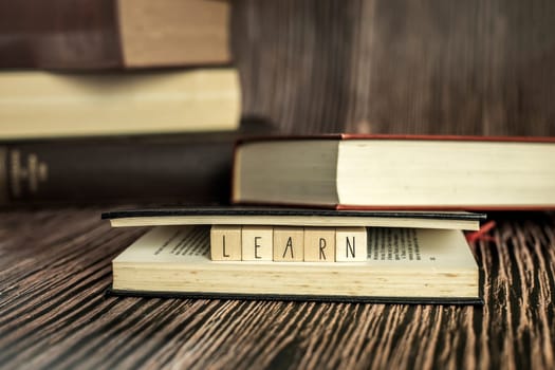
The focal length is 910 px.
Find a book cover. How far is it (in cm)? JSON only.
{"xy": [292, 216], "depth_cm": 34.5}
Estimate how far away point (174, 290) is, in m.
0.350
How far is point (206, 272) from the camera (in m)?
0.348
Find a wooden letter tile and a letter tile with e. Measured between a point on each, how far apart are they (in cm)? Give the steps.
Wooden letter tile: pixel (319, 244), depth: about 34.9 cm
Letter tile with e: pixel (257, 243), depth: about 35.0 cm
Offset across the image: about 2.4 cm
Depth offset = 35.0 - 34.9 = 0.1 cm
Straight-line distance = sqrt(offset across the image^2 + depth offset^2) = sqrt(2.4^2 + 0.1^2) = 2.4 cm
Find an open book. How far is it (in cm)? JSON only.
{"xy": [302, 280], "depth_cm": 34.5}
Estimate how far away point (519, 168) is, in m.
0.403
